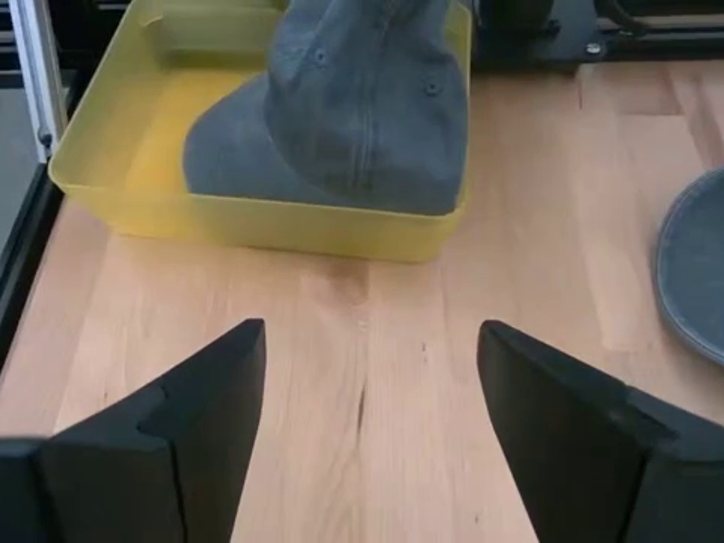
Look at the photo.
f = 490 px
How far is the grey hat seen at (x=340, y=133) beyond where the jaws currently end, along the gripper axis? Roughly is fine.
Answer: 19 centimetres.
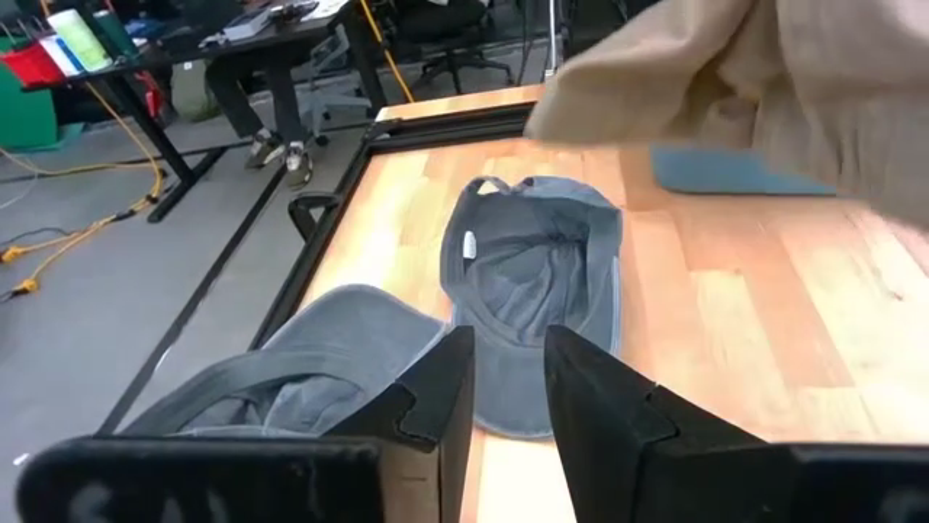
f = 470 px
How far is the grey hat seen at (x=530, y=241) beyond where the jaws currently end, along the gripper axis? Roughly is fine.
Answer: 39 centimetres.
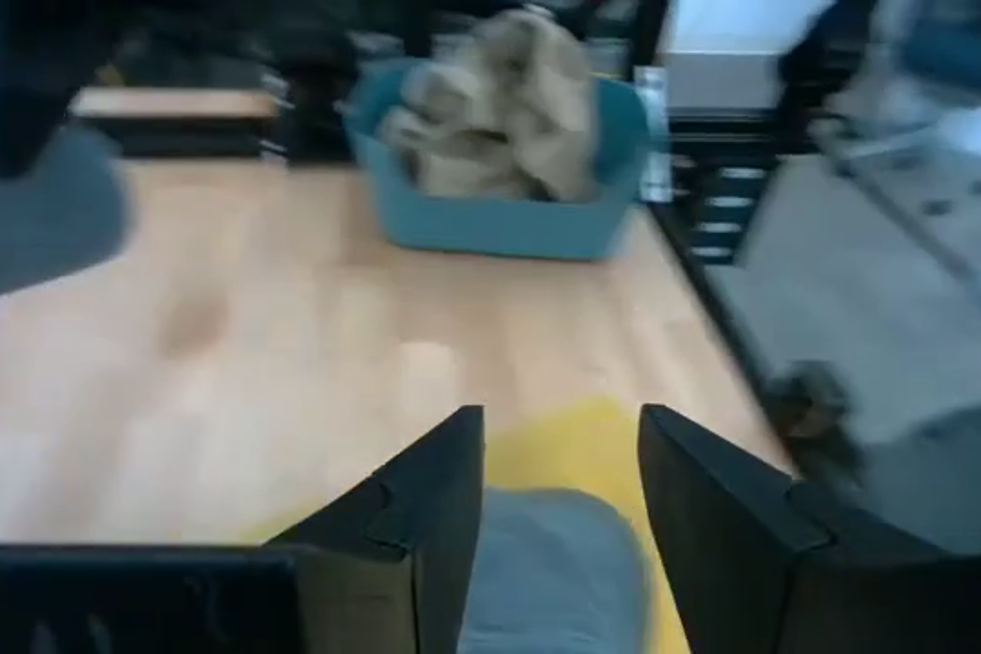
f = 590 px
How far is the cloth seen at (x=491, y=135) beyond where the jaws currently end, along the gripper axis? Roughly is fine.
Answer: 44 centimetres.
